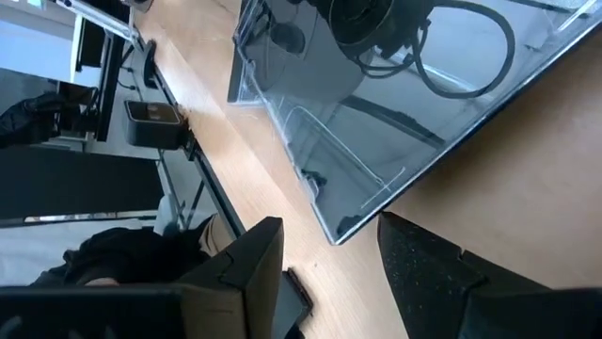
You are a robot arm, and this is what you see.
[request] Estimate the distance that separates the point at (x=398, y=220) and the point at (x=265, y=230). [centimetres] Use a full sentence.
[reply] In the real scene, the point at (x=398, y=220) and the point at (x=265, y=230) are separated by 4cm, point to point.
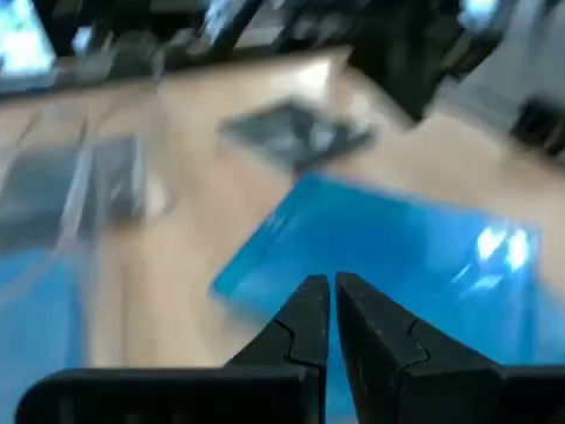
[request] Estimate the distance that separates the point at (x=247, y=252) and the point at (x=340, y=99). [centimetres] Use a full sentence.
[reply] In the real scene, the point at (x=247, y=252) and the point at (x=340, y=99) are separated by 32cm, point to point.
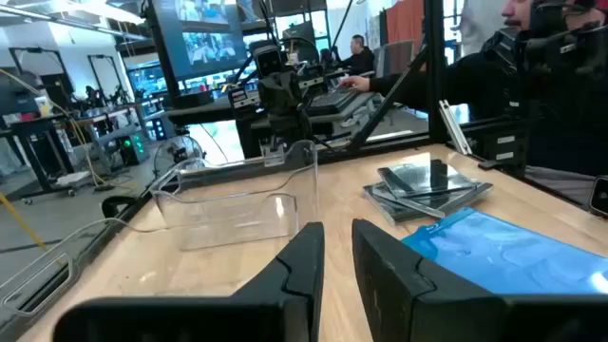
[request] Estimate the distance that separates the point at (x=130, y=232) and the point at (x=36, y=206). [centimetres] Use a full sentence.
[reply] In the real scene, the point at (x=130, y=232) and the point at (x=36, y=206) are separated by 379cm, point to point.
